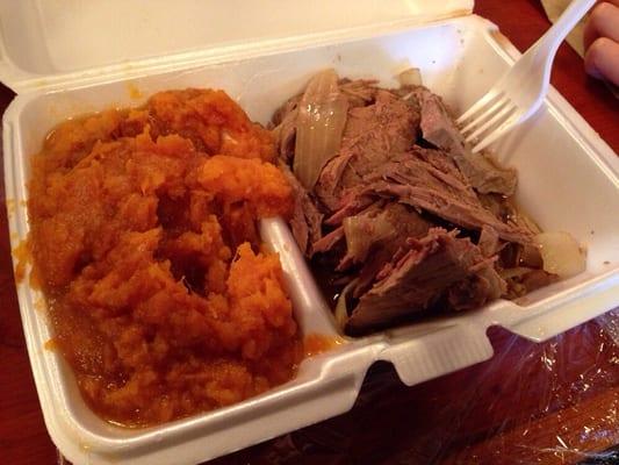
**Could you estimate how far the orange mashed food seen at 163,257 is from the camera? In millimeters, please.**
323 mm

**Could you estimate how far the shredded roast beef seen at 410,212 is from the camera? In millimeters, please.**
349 mm

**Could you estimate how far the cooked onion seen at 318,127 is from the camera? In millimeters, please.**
376 mm

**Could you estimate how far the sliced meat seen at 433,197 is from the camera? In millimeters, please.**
352 mm

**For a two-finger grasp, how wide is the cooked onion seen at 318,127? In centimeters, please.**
2.0 cm

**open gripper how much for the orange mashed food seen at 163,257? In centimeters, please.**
11.4 cm

